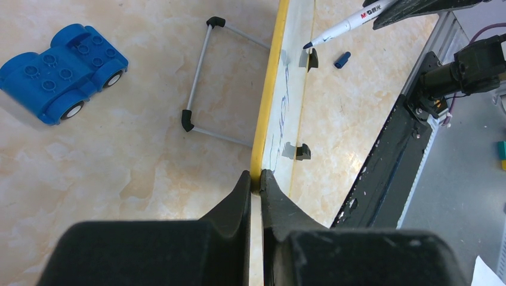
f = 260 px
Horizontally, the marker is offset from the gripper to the right.
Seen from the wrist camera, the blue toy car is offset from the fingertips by 17.1 cm left.
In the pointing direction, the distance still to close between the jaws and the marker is 10.7 cm.
